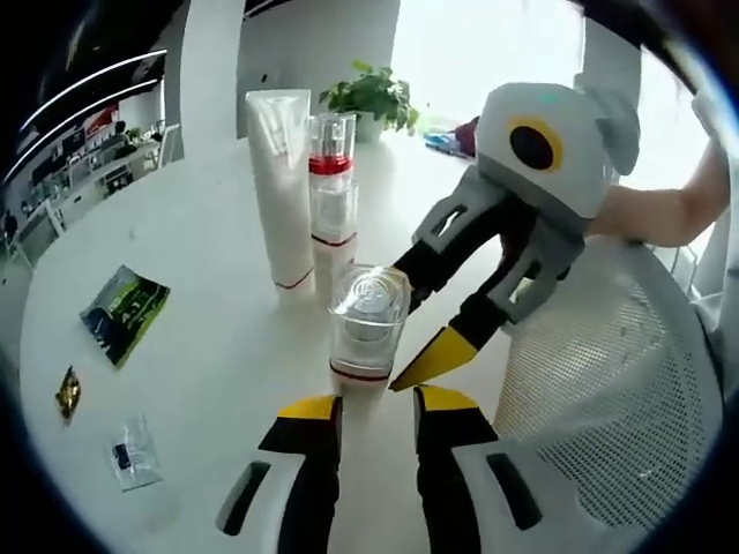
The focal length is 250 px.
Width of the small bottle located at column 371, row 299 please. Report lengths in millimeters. 28 mm
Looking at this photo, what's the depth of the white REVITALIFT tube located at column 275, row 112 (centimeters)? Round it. 12 cm
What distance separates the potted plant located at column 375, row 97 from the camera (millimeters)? 734 mm
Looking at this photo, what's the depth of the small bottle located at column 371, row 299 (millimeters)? 95 mm
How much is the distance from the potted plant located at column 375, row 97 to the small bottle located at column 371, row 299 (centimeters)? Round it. 93 cm
